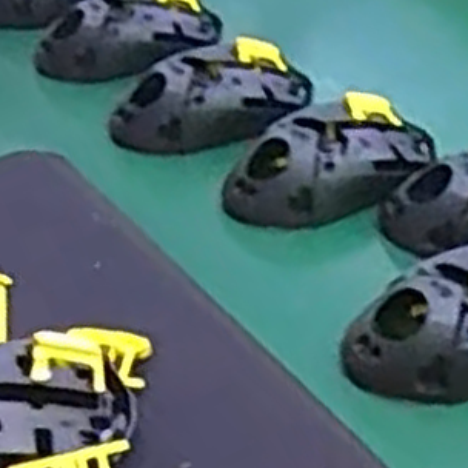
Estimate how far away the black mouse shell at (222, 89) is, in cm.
67.6
